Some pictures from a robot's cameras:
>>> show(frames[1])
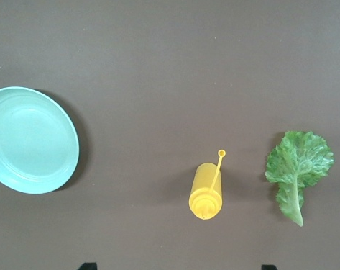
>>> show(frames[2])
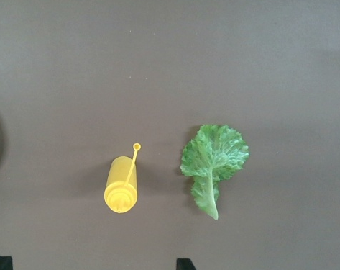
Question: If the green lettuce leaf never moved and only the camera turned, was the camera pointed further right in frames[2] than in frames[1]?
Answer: yes

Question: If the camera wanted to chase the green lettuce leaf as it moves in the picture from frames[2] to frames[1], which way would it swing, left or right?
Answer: right

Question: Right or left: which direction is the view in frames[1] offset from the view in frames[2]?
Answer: left

